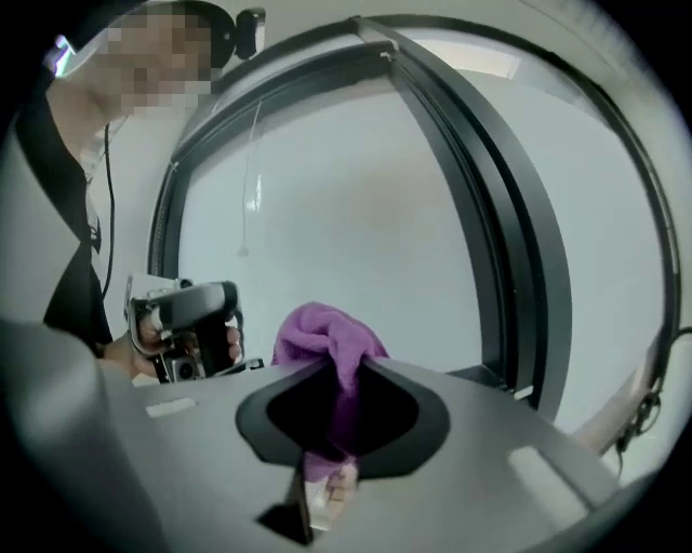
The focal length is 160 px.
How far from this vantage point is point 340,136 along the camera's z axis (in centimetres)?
32.1

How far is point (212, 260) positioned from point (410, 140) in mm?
579

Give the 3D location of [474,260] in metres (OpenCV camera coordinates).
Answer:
(0.225, -0.025, 0.247)

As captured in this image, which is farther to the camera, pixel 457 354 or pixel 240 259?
pixel 240 259

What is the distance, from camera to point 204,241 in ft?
1.258

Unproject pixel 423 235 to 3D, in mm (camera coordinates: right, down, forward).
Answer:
(140, -72, 280)

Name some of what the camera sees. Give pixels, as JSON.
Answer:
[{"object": "cloth", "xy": [323, 334]}]

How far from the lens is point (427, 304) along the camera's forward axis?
269mm

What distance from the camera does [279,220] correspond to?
1.104ft

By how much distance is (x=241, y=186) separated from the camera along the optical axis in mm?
366

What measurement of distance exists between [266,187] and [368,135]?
0.272 meters

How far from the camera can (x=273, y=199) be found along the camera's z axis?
0.343m

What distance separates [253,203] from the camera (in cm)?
35.3

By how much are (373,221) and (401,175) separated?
0.390 ft

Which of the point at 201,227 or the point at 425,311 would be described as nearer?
the point at 425,311

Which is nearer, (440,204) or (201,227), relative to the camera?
(440,204)

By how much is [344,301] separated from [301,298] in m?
0.088

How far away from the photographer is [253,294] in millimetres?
337
